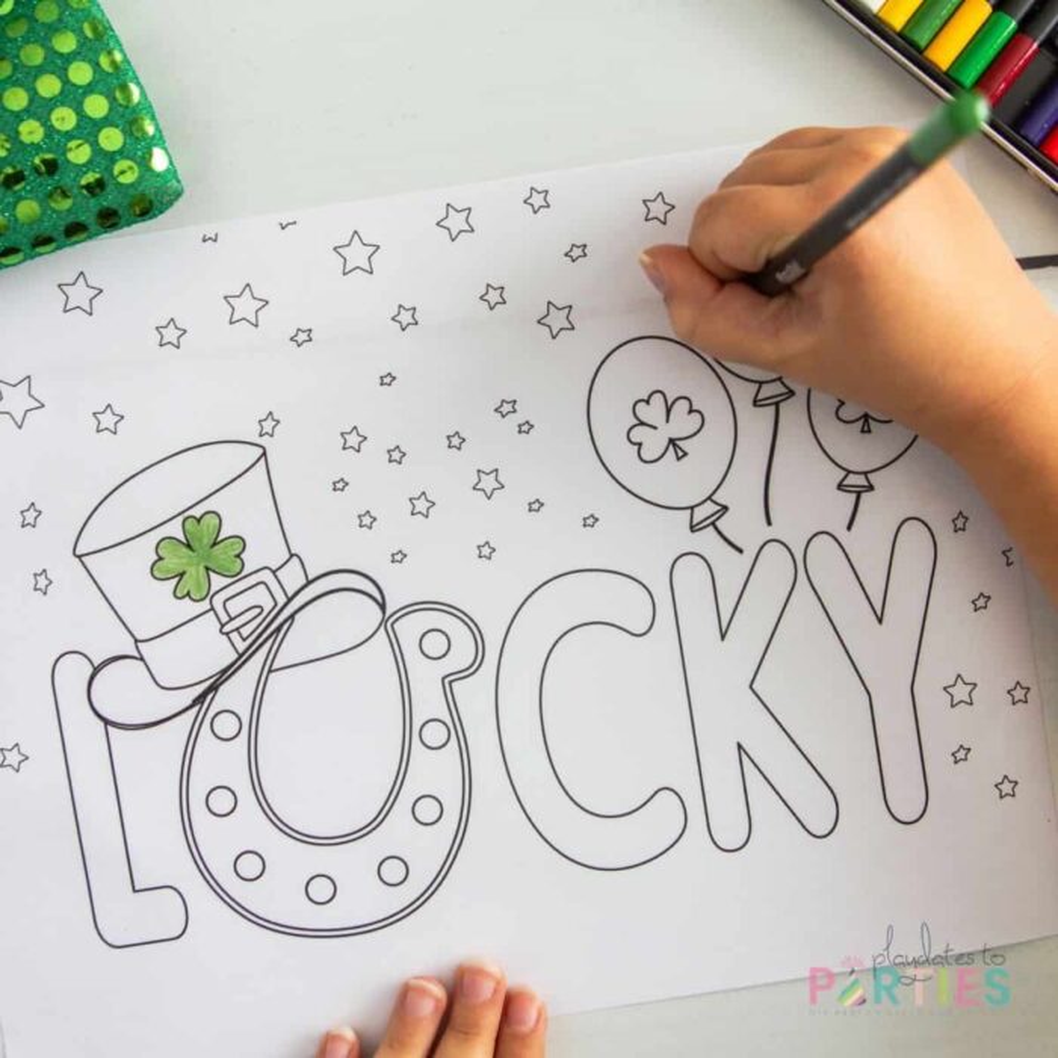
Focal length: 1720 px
### Camera-to-green marker at <875, 192> range? Round it.
11in, roughly.

